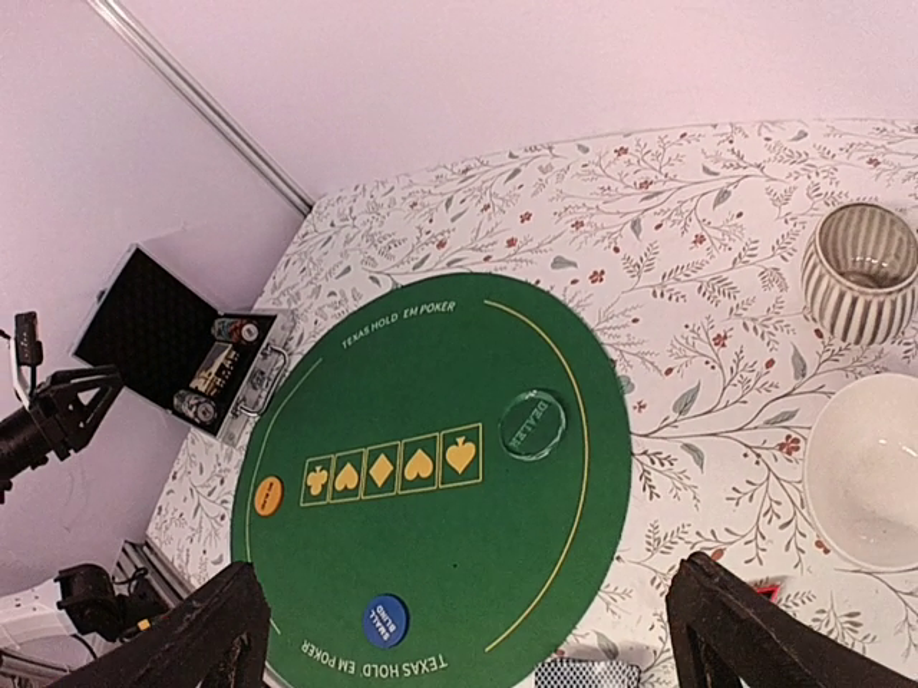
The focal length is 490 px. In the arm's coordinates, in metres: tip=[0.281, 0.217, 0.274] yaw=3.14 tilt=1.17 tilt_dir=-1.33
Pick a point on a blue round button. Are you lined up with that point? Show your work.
Blue round button: at (387, 612)
Where the gripper would land, going straight down: (661, 623)
Error right in the image ≈ -0.224 m
Error up in the image ≈ 0.031 m
Image right, in the arm's axes = (cos(yaw), sin(yaw)) = (cos(3.14), sin(3.14)) = (-1.000, 0.002)
Image up, in the arm's axes = (-sin(yaw), cos(yaw)) = (-0.002, -1.000)
Move = error right × image right + error up × image up = -0.224 × (-1.000, 0.002) + 0.031 × (-0.002, -1.000) = (0.224, -0.031) m
Target = tip + move = (0.281, 0.217) + (0.224, -0.031) = (0.505, 0.186) m
Distance to move = √(0.224² + (-0.031)²) = 0.226 m
Lined up (within 0.02 m)? 0.226 ≥ 0.02, so no
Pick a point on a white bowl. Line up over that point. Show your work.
White bowl: at (862, 447)
Where the gripper would land, going straight down: (661, 623)
Error right in the image ≈ 0.165 m
Error up in the image ≈ 0.074 m
Image right, in the arm's axes = (cos(yaw), sin(yaw)) = (cos(3.14), sin(3.14)) = (-1.000, 0.002)
Image up, in the arm's axes = (-sin(yaw), cos(yaw)) = (-0.002, -1.000)
Move = error right × image right + error up × image up = 0.165 × (-1.000, 0.002) + 0.074 × (-0.002, -1.000) = (-0.165, -0.074) m
Target = tip + move = (0.281, 0.217) + (-0.165, -0.074) = (0.116, 0.143) m
Distance to move = √((-0.165)² + (-0.074)²) = 0.181 m
Lined up before the move (within 0.02 m)? 0.181 ≥ 0.02, so no
